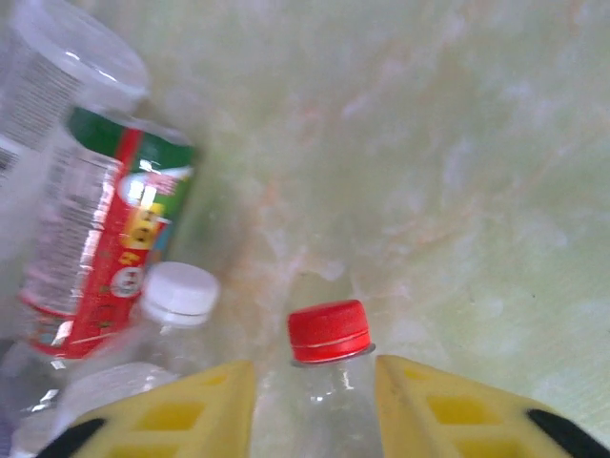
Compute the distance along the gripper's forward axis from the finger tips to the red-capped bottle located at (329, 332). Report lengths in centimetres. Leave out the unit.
3.2
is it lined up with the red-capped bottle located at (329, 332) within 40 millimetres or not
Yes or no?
yes
